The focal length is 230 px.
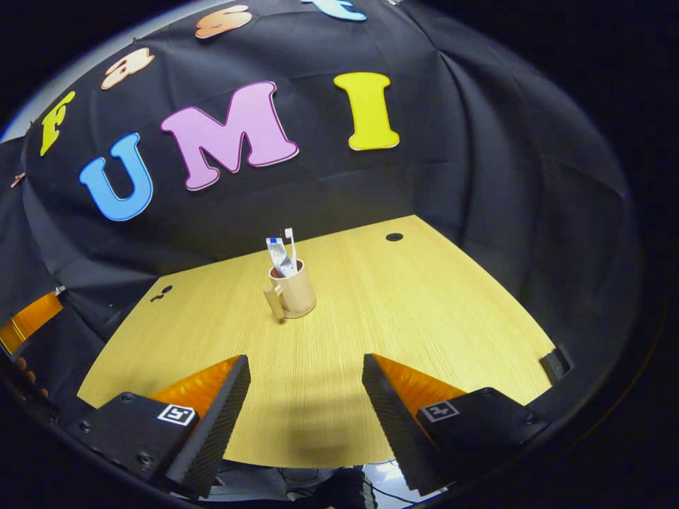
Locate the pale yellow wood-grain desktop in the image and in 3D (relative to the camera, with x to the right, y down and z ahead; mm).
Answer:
(421, 311), at (159, 117, 400)

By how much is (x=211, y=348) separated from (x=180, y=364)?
8.7 cm

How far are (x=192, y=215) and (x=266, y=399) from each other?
657mm

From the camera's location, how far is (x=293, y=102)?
0.50 m

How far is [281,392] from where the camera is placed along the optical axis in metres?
0.28

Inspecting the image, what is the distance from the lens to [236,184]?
2.002ft

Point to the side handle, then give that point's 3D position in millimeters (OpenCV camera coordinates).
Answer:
[274, 302], at (-121, 105, 413)

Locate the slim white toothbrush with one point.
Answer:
[288, 234]

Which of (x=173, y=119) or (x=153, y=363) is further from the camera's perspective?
(x=173, y=119)

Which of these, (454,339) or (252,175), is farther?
(252,175)

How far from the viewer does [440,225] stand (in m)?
0.79

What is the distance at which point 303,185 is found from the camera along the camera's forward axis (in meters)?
0.66

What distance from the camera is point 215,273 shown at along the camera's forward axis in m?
0.70

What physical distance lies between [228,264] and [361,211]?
1.669 feet

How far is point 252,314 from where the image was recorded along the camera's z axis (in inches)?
18.46

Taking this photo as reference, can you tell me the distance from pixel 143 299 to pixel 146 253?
20.7 centimetres

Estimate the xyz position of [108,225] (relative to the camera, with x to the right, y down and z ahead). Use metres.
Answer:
(-0.856, -0.140, 0.522)

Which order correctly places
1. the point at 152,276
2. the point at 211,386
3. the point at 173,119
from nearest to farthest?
the point at 211,386 < the point at 173,119 < the point at 152,276

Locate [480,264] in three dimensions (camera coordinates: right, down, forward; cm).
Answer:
(52.6, 3.6, 72.5)

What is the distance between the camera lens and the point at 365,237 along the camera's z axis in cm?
72.6
